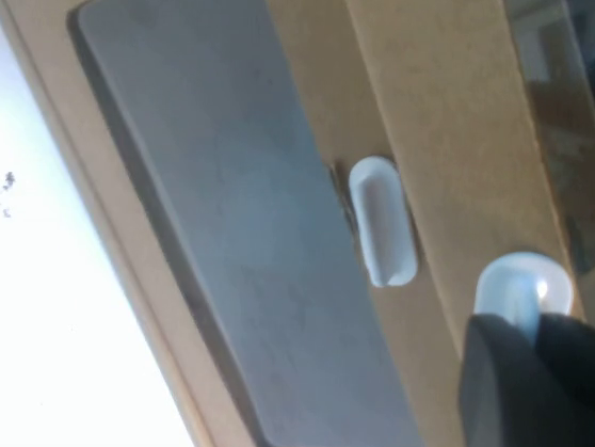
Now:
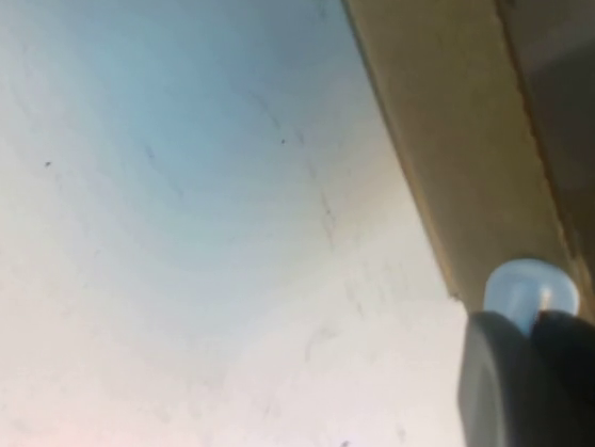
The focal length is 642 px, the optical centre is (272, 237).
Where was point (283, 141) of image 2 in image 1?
out of view
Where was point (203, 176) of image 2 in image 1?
out of view
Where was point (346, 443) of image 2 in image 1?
out of view
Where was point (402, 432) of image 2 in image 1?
out of view
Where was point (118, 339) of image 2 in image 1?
out of view
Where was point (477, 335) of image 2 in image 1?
on the gripper
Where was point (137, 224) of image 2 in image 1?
out of view
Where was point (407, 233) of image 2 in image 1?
out of view
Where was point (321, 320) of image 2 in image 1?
out of view
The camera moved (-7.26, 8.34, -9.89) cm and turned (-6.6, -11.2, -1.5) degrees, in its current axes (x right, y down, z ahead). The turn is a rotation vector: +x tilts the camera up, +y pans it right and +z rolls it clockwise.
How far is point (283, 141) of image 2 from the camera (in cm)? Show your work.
Match in image 1: out of view, so can't triangulate
Depth ~ 31.6 cm
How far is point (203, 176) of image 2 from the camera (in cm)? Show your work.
Match in image 1: out of view, so can't triangulate
Depth ~ 28.4 cm
